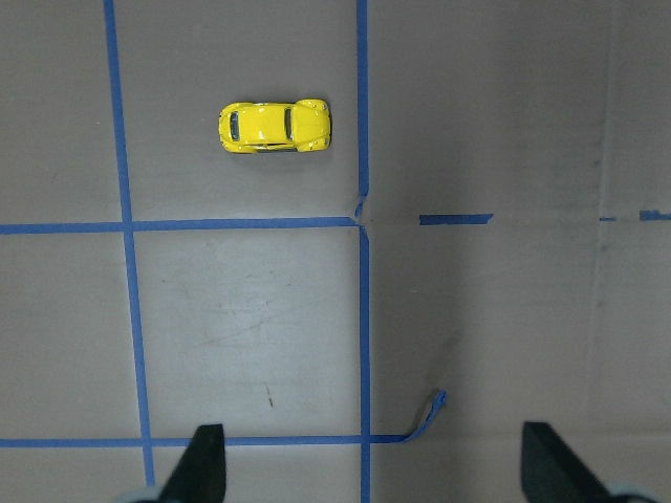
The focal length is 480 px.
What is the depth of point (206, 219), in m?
0.495
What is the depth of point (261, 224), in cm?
49.6
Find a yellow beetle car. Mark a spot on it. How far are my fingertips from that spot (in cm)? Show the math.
Where the fingertips would meet: at (375, 427), depth ≈ 16.0 cm
Yellow beetle car: at (253, 128), depth ≈ 44.3 cm
Ahead = object depth - fingertip depth = 44.3 - 16.0 = 28.3 cm
Right of the fingertips ≈ -9.1 cm
Down from the fingertips ≈ -17.1 cm
Straight-line distance = √(ahead² + right² + down²) = √(28.3² + (-9.1)² + (-17.1)²) = 34.3 cm
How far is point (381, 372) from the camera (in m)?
0.521
